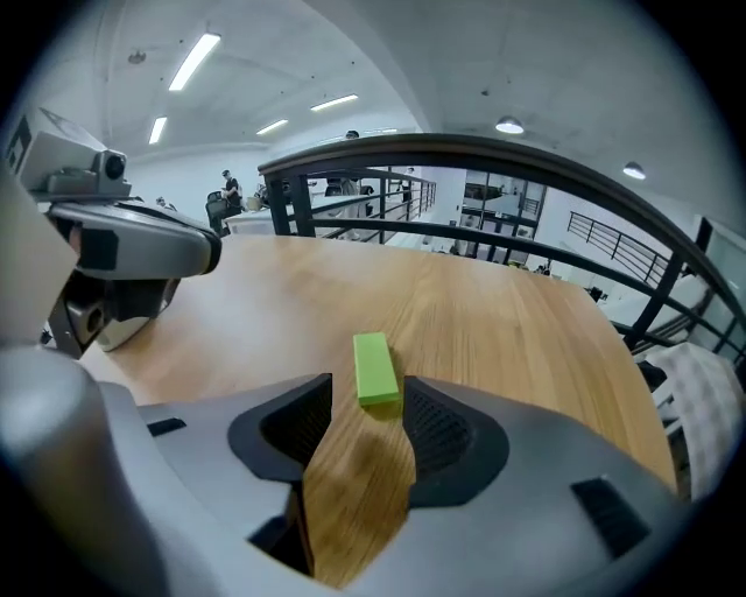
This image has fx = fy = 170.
Prompt: how wide the green block at pixel (374, 366) is (millimetres)? Tell me briefly.
Response: roughly 29mm

Prompt: how far is the table at pixel (501, 327) from the green block at pixel (374, 366) in real life
[millimetres] Tell me briefly.
Response: Roughly 161mm.

